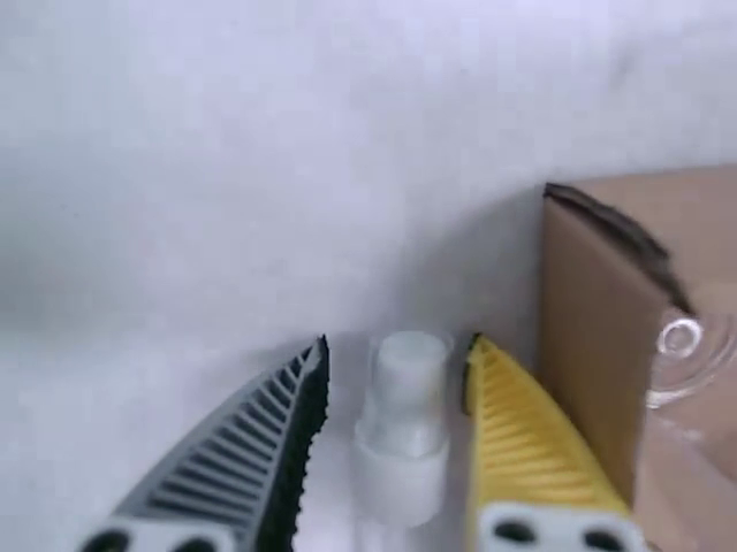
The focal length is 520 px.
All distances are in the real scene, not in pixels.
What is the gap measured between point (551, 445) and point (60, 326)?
0.124 metres

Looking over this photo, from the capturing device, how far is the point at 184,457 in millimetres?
92

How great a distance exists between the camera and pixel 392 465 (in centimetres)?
13.2

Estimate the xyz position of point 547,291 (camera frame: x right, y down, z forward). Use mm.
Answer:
(47, 3, 136)

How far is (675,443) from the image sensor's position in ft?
0.503

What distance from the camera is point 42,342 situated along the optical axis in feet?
0.457

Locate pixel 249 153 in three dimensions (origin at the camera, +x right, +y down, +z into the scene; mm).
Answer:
(-29, -30, 125)

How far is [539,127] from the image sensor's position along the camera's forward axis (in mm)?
126

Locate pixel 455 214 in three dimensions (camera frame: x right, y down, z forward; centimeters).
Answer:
(2.2, -1.6, 13.3)

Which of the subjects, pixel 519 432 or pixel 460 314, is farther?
pixel 460 314

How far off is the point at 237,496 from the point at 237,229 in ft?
0.222

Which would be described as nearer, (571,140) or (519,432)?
(519,432)

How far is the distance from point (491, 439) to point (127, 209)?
0.328 feet

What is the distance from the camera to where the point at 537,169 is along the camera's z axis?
0.424ft

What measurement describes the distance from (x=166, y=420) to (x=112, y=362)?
23 millimetres

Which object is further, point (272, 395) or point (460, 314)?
point (460, 314)

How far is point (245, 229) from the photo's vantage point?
131 mm

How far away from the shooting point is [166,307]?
0.138 m

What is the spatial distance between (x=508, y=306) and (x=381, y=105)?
63mm

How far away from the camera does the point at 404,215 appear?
5.19 inches

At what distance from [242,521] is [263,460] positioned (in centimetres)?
1.3
